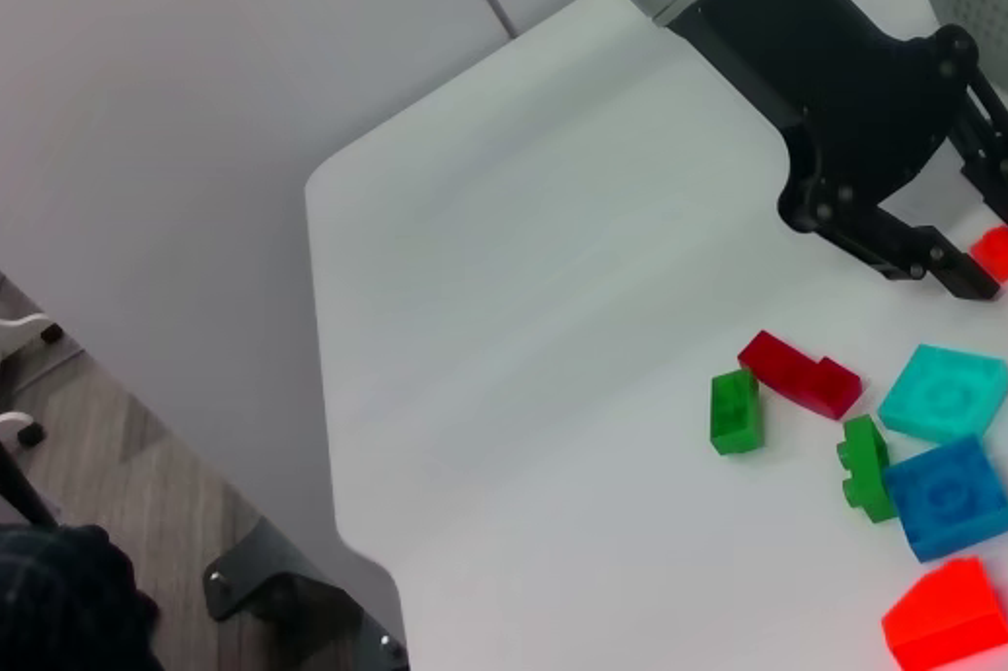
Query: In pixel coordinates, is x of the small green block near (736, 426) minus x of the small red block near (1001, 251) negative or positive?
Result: Negative
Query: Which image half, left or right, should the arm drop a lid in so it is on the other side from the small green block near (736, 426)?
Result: Left
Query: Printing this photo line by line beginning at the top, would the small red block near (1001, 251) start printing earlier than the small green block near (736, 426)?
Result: Yes
